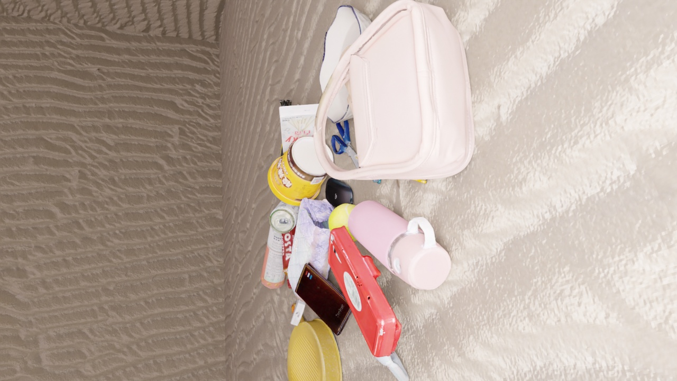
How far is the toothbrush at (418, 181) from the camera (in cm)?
71.1
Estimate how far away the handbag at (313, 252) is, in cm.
99.4
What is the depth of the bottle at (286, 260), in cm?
116.4
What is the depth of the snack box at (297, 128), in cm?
100.6
